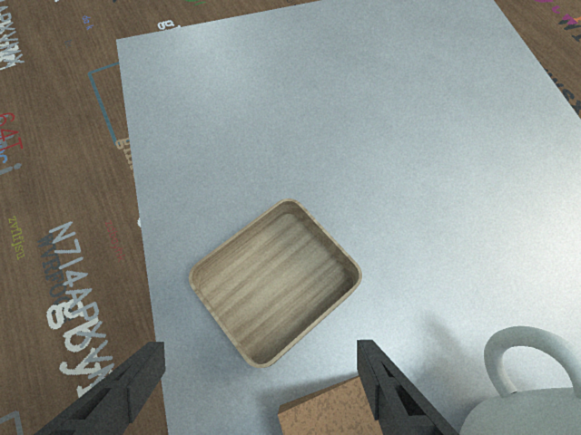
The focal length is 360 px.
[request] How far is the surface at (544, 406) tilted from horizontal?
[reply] 87°
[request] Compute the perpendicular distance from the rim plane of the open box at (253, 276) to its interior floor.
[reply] 24 mm
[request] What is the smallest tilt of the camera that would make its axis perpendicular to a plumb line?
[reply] 67°
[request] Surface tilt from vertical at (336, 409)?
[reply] 57°
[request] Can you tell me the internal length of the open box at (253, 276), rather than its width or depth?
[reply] 91 mm
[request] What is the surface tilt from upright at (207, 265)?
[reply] 1°
